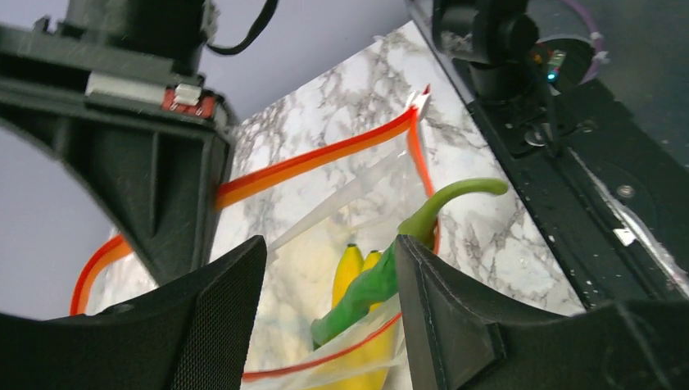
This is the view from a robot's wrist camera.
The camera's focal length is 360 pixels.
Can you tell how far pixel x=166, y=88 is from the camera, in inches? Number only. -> 5.6
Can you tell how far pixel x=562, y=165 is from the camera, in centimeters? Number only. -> 35.3
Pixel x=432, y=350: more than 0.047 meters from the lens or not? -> Yes
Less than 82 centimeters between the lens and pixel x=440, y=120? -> Yes
